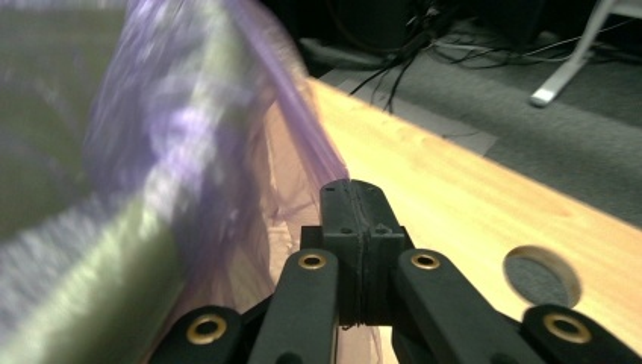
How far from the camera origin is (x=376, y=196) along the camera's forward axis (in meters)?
0.100

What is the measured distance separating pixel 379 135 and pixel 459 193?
0.100 meters

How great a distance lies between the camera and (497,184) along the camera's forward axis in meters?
0.290

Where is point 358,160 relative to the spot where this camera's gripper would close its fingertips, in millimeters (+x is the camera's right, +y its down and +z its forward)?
(28, -28, 209)

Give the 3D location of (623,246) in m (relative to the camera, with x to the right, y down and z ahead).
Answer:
(0.225, 0.048, 0.243)

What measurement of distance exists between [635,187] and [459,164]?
1.150 m

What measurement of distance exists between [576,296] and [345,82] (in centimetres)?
140.9

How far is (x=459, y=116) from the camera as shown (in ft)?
4.387

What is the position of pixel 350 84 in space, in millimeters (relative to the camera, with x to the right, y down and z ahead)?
(139, -449, 1511)

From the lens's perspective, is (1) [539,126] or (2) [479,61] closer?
(1) [539,126]

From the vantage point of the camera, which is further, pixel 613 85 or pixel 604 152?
pixel 613 85

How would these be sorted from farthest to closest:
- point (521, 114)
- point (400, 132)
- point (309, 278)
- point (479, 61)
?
point (479, 61) > point (521, 114) > point (400, 132) > point (309, 278)

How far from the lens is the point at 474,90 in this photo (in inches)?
56.63

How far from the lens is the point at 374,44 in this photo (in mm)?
1484

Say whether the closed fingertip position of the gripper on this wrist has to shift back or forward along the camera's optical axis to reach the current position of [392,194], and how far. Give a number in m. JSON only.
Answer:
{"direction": "forward", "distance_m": 0.177}

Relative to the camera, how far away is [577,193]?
1.054 m

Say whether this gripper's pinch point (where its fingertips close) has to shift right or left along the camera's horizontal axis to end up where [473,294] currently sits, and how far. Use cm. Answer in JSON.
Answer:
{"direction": "right", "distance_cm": 1.9}

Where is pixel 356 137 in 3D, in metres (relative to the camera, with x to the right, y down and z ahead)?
(0.038, -0.046, 0.341)

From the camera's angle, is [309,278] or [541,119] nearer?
[309,278]

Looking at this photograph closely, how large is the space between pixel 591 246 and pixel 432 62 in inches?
60.18

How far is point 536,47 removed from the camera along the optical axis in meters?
1.530

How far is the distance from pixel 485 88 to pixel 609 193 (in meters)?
0.627

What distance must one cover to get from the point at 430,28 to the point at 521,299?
1.688 meters

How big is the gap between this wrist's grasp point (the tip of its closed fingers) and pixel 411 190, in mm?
193

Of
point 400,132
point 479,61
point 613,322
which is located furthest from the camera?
point 479,61

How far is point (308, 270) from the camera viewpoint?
0.067 m

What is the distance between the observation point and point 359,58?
1.554 m
